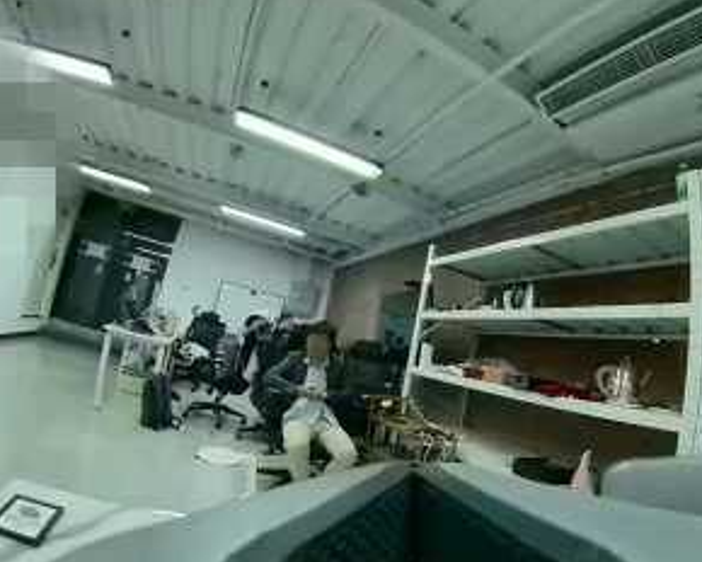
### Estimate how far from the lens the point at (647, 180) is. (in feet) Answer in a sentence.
The point at (647, 180) has a depth from the camera of 5.9 feet.

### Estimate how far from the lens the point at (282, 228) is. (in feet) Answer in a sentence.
The point at (282, 228) has a depth from the camera of 17.3 feet.

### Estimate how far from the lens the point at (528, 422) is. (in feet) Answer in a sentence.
The point at (528, 422) has a depth from the camera of 7.3 feet.

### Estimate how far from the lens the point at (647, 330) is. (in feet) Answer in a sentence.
The point at (647, 330) has a depth from the camera of 4.9 feet.

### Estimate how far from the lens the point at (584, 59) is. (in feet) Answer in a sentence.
The point at (584, 59) has a depth from the camera of 5.3 feet.

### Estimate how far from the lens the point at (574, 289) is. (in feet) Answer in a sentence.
The point at (574, 289) has a depth from the camera of 7.0 feet.

